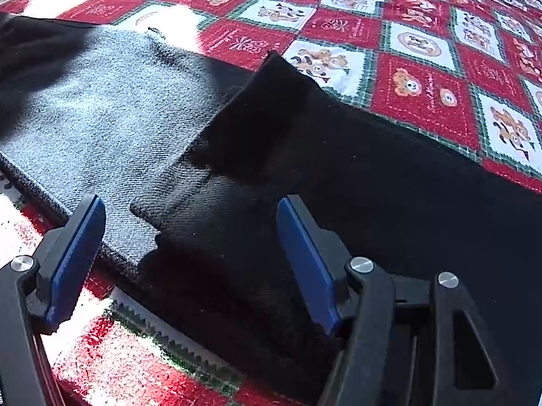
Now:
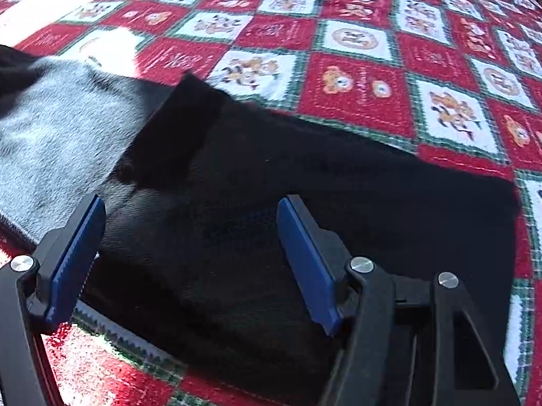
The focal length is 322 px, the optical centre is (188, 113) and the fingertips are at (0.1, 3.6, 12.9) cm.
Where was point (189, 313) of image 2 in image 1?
[257, 319]
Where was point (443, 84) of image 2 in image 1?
[502, 101]
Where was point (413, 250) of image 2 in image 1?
[470, 262]
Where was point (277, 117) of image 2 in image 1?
[358, 113]
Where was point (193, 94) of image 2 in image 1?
[279, 78]
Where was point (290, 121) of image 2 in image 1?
[370, 118]
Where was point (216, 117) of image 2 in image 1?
[303, 105]
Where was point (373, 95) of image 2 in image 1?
[441, 103]
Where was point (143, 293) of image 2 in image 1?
[212, 295]
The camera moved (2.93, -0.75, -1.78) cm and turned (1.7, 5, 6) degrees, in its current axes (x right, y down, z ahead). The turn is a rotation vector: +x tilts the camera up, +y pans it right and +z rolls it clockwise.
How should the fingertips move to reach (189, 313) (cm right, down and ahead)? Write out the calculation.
Match in image 1: (257, 319)
Lens distortion: too large to triangulate
Estimated depth ≈ 12.4 cm
Right of the camera ≈ 0.0 cm
Down from the camera ≈ 8.9 cm
From the fingertips = (right, down, depth) − fingertips = (0.0, 8.9, 12.4) − (0.1, 3.6, 12.9) = (-0.1, 5.3, -0.5) cm
Between the fingers? no
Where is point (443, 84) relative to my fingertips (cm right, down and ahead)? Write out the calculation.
Match in image 1: (502, 101)
Lens distortion: too large to triangulate
Estimated depth ≈ 23.2 cm
Right of the camera ≈ 24.0 cm
Down from the camera ≈ -2.7 cm
From the fingertips = (right, down, depth) − fingertips = (24.0, -2.7, 23.2) − (0.1, 3.6, 12.9) = (23.9, -6.3, 10.3) cm
Between the fingers? no
